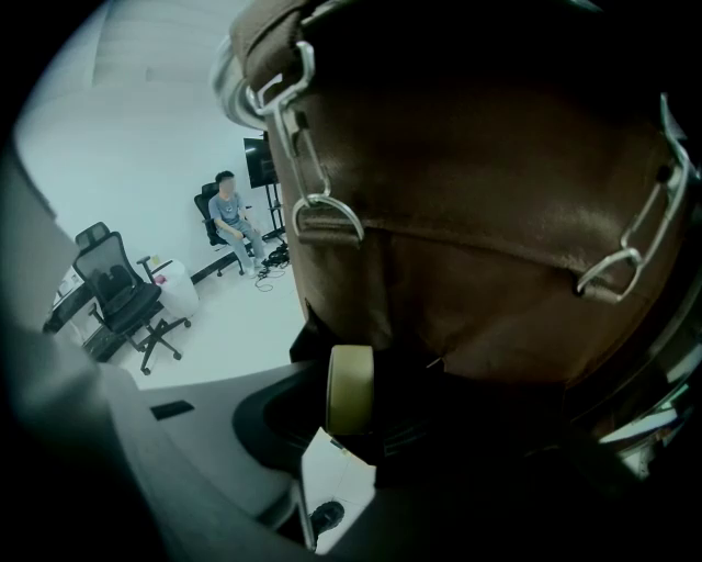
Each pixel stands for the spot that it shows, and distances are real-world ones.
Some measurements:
straight-line distance the spot at pixel (258, 314) to the spot at pixel (215, 161)	2.4 m.
farther from camera (the spot at pixel (215, 161) vs the spot at pixel (388, 221))	The spot at pixel (215, 161).
range to the spot at pixel (223, 294)	1.8 m.
the spot at pixel (284, 281) depth (from camera)	2.0 m.
larger camera distance the spot at pixel (258, 314) or the spot at pixel (437, 285)	The spot at pixel (258, 314).
